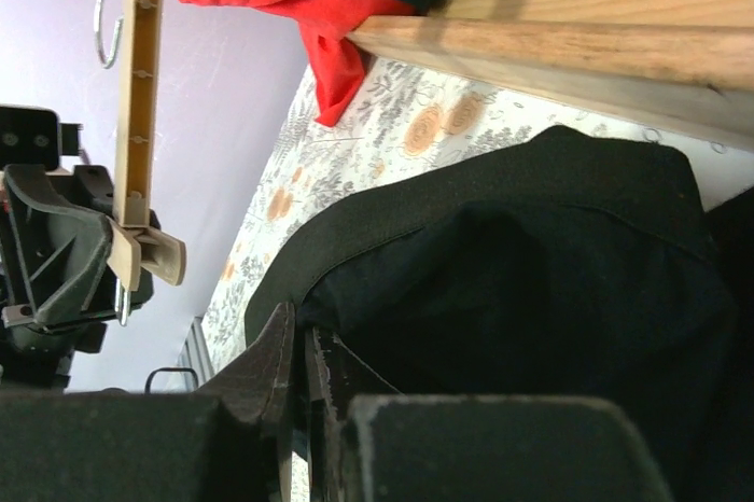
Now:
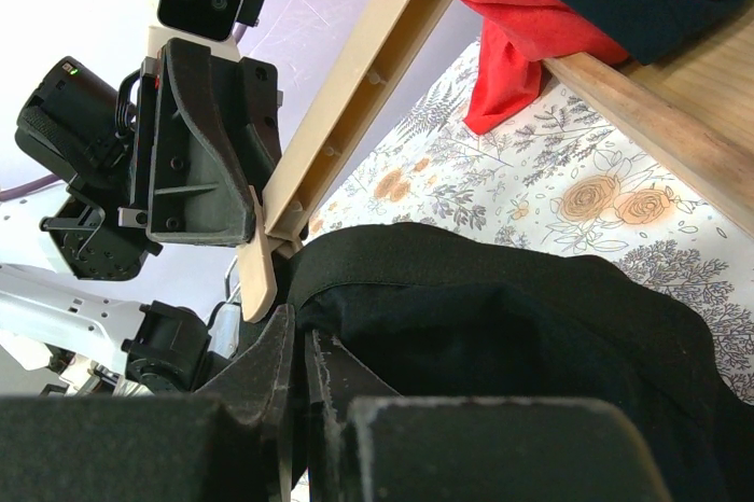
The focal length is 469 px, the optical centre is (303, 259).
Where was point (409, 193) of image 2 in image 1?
[293, 202]
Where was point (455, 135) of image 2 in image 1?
[315, 137]
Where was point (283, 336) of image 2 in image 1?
on the gripper
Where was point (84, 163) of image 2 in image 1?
moved
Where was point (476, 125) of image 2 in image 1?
[326, 119]
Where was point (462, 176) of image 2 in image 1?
[329, 166]
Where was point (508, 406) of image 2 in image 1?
on the gripper
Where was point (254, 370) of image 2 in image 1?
on the gripper
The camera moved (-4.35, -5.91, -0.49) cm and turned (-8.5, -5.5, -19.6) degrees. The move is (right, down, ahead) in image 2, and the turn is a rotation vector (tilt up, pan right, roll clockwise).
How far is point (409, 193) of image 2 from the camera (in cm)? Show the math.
In image 1: (293, 202)
Lens distortion: small
Without the rotation = (293, 202) rotated by (8.5, 5.5, 19.6) degrees = (370, 138)
Parallax in y = 138 − 193 = -55 px
Pixels from centre = 138 − 259 = -121 px
Depth = (focal length × move down − pixels from centre × move ahead) / parallax = (469 × (-5.91) − (-121) × (-0.49)) / (-55) = (-2771.79 − 59.29) / (-55) = -2831.08 / (-55) = 51.5 cm
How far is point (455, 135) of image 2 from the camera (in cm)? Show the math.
In image 1: (315, 137)
Lens distortion: small
Without the rotation = (315, 137) rotated by (8.5, 5.5, 19.6) degrees = (416, 79)
Parallax in y = 79 − 135 = -56 px
Pixels from centre = 79 − 259 = -180 px
Depth = (focal length × move down − pixels from centre × move ahead) / parallax = (469 × (-5.91) − (-180) × (-0.49)) / (-56) = (-2771.79 − 88.2) / (-56) = -2859.99 / (-56) = 51.1 cm
